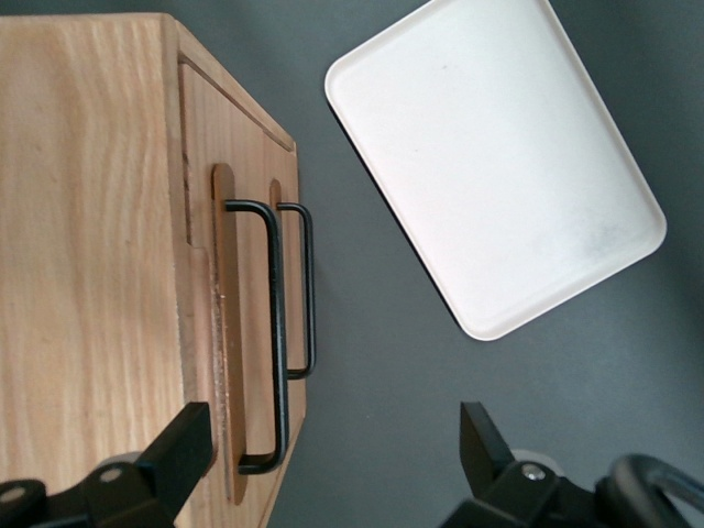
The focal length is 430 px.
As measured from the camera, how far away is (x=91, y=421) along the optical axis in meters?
0.201

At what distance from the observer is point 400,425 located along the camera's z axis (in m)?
0.543

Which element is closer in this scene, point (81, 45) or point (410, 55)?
point (81, 45)

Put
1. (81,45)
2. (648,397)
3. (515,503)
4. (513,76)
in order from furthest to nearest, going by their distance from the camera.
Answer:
(648,397), (513,76), (81,45), (515,503)

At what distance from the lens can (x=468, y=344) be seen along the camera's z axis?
0.527 meters

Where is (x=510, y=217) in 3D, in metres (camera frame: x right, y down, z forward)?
(0.184, -0.056, 0.507)

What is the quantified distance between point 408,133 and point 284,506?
51.0cm

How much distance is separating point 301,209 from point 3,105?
230 millimetres

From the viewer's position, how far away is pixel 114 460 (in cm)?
10.4

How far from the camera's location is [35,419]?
0.203 metres

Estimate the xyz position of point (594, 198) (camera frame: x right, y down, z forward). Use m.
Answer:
(0.281, -0.078, 0.499)

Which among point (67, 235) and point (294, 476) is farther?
point (294, 476)

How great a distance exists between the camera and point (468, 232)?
1.675 feet

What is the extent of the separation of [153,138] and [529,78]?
448 millimetres

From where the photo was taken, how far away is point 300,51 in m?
0.496

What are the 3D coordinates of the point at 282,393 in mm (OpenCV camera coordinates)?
(-45, 77, 252)

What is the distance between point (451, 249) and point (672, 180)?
26.9 centimetres

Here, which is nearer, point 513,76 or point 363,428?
point 513,76

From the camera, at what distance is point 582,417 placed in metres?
0.530

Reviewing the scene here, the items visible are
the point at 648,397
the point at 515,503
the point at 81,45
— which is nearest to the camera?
the point at 515,503

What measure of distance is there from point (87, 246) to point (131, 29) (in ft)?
0.320

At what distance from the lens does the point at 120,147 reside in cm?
18.6

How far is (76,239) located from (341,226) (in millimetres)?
345
